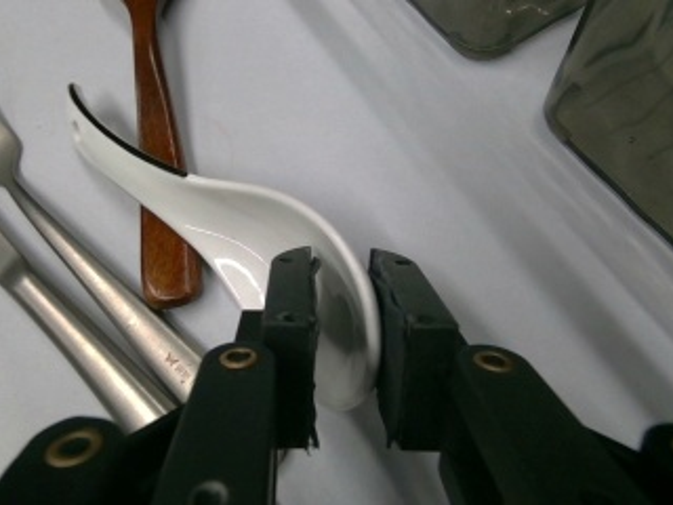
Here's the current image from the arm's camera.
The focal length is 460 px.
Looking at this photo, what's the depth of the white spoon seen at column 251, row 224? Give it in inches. Maybe 4.0 inches.
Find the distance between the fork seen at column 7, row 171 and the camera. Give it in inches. Looks like 5.7 inches.
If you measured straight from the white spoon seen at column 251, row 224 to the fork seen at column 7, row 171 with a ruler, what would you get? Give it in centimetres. Roughly 10.4 centimetres.
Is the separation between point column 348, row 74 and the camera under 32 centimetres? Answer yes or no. Yes
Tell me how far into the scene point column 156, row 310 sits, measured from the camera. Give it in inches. 4.7 inches.
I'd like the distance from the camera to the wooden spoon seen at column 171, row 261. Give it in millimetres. About 119 millimetres.
